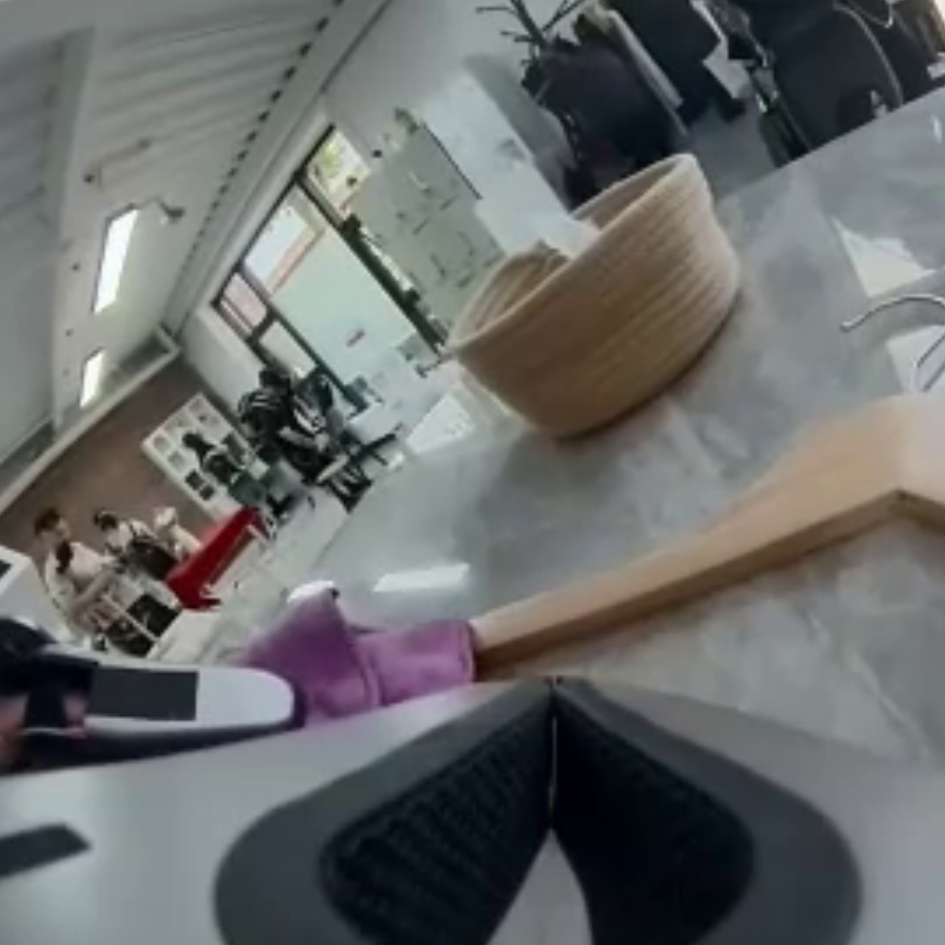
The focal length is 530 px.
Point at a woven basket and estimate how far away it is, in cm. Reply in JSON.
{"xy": [593, 334], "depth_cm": 27.7}
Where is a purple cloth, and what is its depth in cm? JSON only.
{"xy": [344, 670], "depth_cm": 18.3}
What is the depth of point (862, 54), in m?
1.084
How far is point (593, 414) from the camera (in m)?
0.305
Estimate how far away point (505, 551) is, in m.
0.293
